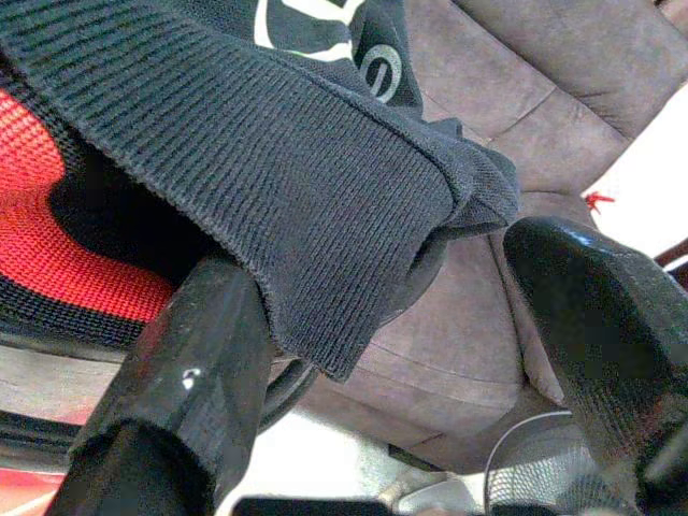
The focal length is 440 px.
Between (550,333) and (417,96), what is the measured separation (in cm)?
11.5

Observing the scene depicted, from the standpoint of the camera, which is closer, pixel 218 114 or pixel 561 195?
pixel 218 114

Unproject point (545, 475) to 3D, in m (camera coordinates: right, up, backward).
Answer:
(0.340, -0.373, -0.724)

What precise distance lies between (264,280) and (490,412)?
2.530 feet

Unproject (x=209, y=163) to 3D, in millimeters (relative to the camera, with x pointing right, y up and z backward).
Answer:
(-22, 15, -72)

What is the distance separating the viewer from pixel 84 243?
0.09 meters

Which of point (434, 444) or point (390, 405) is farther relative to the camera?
point (434, 444)

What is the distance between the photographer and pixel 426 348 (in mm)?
701

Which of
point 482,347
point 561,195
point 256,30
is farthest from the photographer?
point 561,195

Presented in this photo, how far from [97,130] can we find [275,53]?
4.7 centimetres

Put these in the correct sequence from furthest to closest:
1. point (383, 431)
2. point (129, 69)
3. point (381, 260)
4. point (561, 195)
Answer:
point (561, 195) → point (383, 431) → point (381, 260) → point (129, 69)

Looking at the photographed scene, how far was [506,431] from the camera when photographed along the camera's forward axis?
78.0cm

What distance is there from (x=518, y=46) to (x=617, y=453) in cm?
101.7

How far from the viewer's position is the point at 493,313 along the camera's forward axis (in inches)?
31.23

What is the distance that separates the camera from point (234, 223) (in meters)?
0.07

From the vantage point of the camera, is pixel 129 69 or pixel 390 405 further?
pixel 390 405

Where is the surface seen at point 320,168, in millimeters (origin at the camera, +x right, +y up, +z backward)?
(-5, 18, -90)

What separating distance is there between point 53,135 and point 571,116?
1094 mm

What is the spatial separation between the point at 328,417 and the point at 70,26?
86.2 centimetres

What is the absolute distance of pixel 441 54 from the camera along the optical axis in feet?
2.89

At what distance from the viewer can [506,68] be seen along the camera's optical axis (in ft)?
3.01

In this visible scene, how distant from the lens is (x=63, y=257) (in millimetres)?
86

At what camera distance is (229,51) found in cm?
8.0
